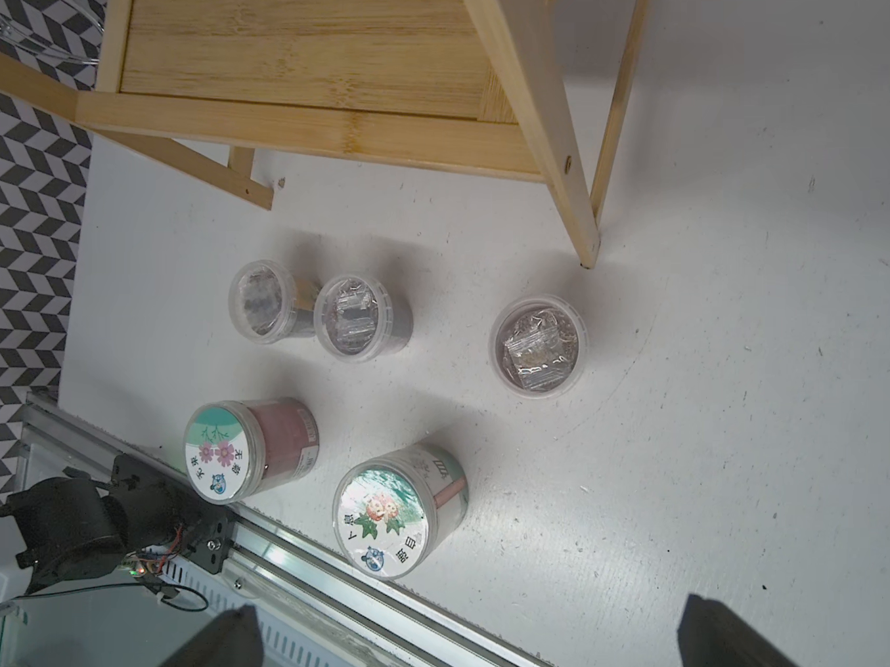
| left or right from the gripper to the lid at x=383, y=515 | left |
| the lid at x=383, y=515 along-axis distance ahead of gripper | 18 cm |
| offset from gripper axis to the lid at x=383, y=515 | 5 cm to the left, then 14 cm down |
